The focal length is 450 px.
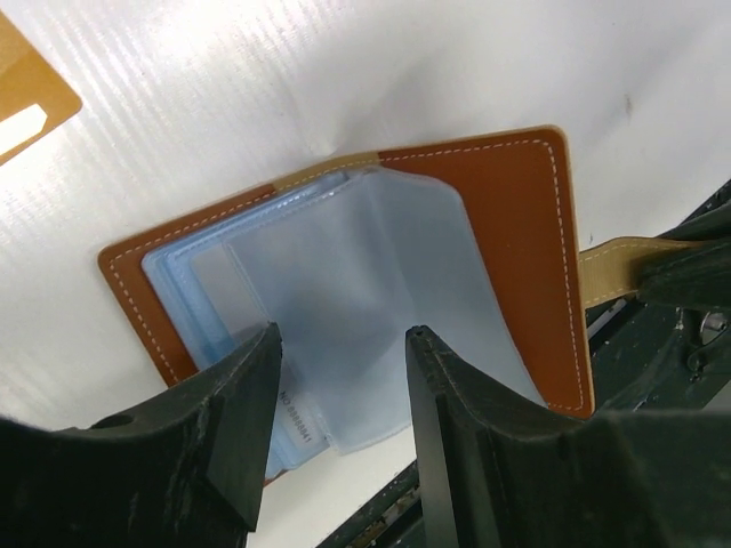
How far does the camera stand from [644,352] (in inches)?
11.09

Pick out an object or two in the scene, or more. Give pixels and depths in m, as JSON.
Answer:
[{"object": "card holder", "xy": [503, 241], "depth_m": 0.132}]

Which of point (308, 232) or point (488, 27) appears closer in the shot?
point (308, 232)

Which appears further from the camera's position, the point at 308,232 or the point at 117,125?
the point at 308,232

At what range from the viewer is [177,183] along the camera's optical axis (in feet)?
0.446

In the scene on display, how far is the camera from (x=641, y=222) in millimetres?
247

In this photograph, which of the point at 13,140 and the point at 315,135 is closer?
the point at 13,140

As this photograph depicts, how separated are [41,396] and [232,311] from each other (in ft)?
0.200

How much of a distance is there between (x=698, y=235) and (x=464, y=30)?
0.354 feet

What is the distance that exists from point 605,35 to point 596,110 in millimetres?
32

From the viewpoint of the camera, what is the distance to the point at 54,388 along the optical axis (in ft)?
0.440

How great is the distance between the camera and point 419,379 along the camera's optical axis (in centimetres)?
11.3

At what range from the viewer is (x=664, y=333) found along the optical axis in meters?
0.287

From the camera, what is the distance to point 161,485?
5.8 cm

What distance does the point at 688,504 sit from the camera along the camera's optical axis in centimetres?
3.0

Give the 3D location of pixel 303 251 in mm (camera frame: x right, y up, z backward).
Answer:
(-22, 9, -151)

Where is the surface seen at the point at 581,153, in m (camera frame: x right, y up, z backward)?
(0.102, 0.060, -0.211)

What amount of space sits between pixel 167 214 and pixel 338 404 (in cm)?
9.0
